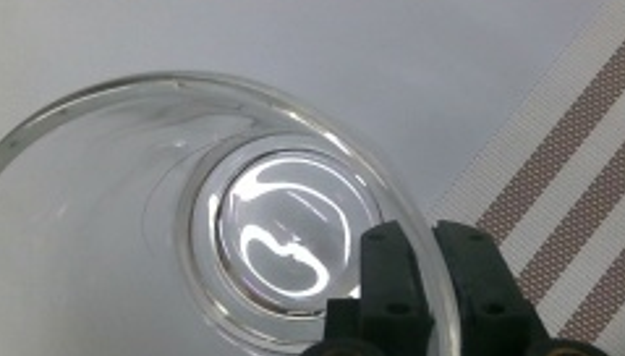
**Question:** distance camera the spot at (77, 221)
Use a full sentence.
**Answer:** In this image, the depth of the spot at (77, 221) is roughly 18.0 centimeters.

**Question:** Which sits further from the lens, the spot at (388, 45) or the spot at (118, 187)? Use a full sentence.
**Answer:** Between the spot at (118, 187) and the spot at (388, 45), the more distant from the lens is the spot at (388, 45).

**Question:** Between the spot at (398, 328) and the spot at (291, 37), which is at greater depth? Use a full sentence.
**Answer:** Of the spot at (398, 328) and the spot at (291, 37), the one farther from the camera is the spot at (291, 37).

**Question:** distance from the spot at (40, 24) to the spot at (398, 328)? Use a full sentence.
**Answer:** Measured in 3D, the distance from the spot at (40, 24) to the spot at (398, 328) is 21.1 centimeters.

**Question:** The spot at (40, 24): how much farther than the spot at (64, 236)? Use a full sentence.
**Answer:** The spot at (40, 24) is more remote from the camera than the spot at (64, 236) by 5.8 centimeters.

